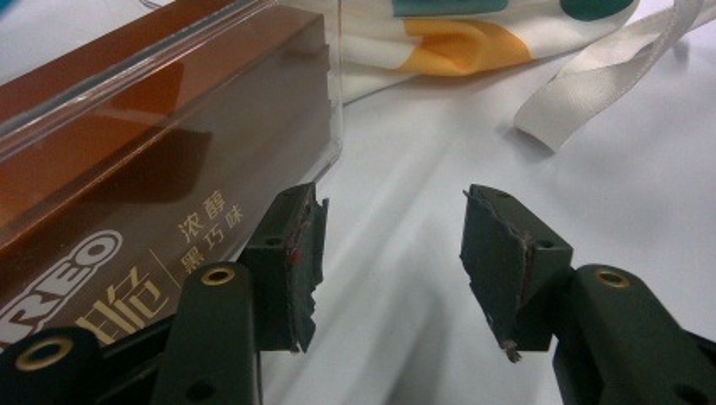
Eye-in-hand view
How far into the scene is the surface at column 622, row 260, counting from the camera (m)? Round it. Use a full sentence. From the viewpoint of this photo, the surface at column 622, row 260 is 0.13 metres away.
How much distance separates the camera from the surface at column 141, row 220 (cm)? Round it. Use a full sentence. From the lens, the surface at column 141, row 220 is about 9 centimetres away.
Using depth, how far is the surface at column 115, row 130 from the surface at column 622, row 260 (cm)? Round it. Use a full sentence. The distance of the surface at column 115, row 130 from the surface at column 622, row 260 is about 16 centimetres.
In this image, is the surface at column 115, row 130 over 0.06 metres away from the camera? Yes.
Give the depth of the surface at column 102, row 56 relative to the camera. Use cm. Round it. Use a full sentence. The surface at column 102, row 56 appears at a camera distance of 10 centimetres.
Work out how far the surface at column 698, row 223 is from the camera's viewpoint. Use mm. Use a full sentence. The distance between the lens and the surface at column 698, row 223 is 143 millimetres.
